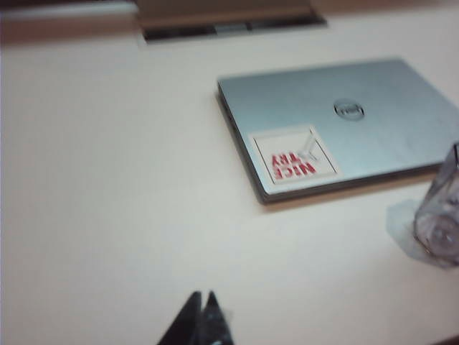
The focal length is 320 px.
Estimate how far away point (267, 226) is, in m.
0.344
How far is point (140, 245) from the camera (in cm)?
32.2
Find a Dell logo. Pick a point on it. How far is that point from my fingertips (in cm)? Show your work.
Where the fingertips would meet: at (203, 304), depth ~ 9.5 cm
Dell logo: at (348, 109), depth ~ 45.4 cm
Forward = object depth - fingertip depth = 45.4 - 9.5 = 35.9 cm
Right of the fingertips ~ 16.6 cm
Down from the fingertips ~ -12.6 cm
Total distance = sqrt(forward**2 + right**2 + down**2) = sqrt(35.9**2 + 16.6**2 + (-12.6)**2) = 41.5 cm
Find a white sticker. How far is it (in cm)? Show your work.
Position in the image: (294, 154)
Edge pixels: (261, 159), (327, 150)
Apparent size = sqrt((327 - 261)**2 + (159 - 150)**2) = 67 px
Actual size ~ 8.4 cm
Distance from the camera = focal length * actual size / apparent size = 320 * 8.4 / 67 = 40.1 cm
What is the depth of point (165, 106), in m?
0.472
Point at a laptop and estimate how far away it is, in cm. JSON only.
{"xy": [328, 129], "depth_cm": 42.4}
